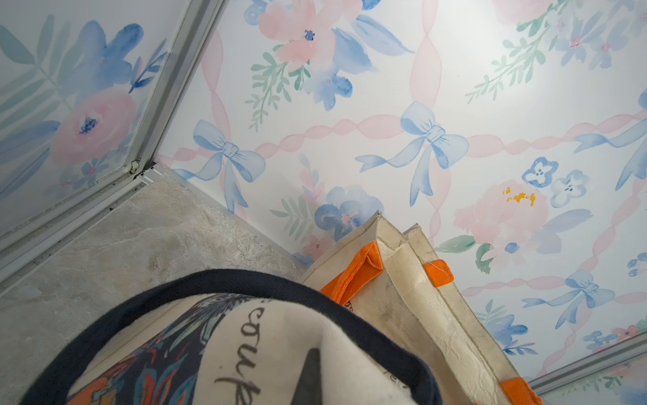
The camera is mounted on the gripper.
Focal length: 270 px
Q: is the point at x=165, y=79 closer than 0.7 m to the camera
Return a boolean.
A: true
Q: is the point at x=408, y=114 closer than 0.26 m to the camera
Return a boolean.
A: false
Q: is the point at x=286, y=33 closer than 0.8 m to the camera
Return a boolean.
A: true
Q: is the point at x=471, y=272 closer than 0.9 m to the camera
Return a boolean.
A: true
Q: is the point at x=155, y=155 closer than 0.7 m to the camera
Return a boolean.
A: true
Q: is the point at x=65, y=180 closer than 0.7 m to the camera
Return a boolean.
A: true
